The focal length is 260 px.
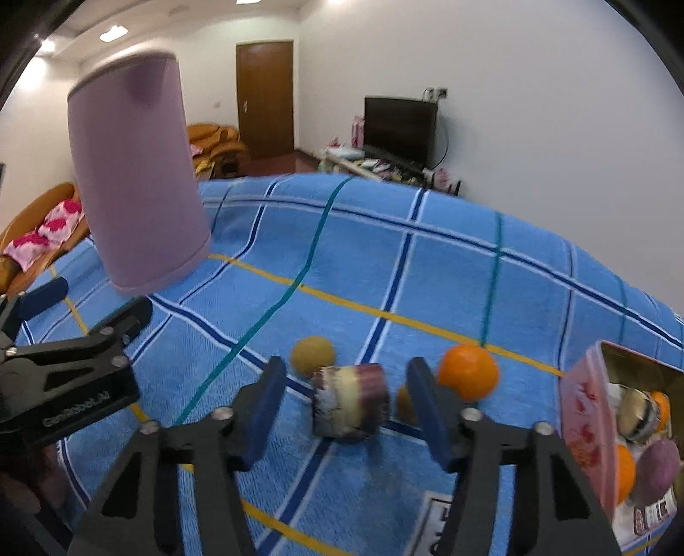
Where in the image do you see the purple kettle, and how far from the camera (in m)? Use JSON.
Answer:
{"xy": [137, 188], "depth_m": 0.155}

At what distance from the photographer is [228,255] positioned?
250 mm

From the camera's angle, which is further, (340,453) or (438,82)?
(438,82)

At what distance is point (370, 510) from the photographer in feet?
0.313

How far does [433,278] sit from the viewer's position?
201 millimetres

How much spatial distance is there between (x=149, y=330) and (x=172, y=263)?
73 mm

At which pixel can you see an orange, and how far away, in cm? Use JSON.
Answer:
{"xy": [468, 371], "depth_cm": 13.2}

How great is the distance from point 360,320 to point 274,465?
11.7 cm

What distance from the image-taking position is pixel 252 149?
3597 mm

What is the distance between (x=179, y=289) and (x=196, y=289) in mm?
25

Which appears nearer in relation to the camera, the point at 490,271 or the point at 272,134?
the point at 490,271

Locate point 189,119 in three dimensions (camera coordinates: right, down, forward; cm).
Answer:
(-234.8, -264.7, 278.7)

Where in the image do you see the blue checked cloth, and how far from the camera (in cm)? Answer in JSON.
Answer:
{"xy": [385, 265], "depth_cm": 21.4}

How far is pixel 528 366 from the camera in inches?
6.23

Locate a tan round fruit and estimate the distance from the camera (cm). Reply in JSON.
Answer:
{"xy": [312, 354], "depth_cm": 15.0}

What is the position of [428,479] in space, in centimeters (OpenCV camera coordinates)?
(4.4, 9.7, 10.8)

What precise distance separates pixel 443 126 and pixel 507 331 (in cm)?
163.8

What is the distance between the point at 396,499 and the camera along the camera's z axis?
0.328 ft

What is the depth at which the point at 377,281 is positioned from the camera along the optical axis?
212 millimetres

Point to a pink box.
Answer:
(586, 428)

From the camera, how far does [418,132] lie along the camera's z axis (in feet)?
4.451

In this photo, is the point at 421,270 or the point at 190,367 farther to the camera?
the point at 421,270
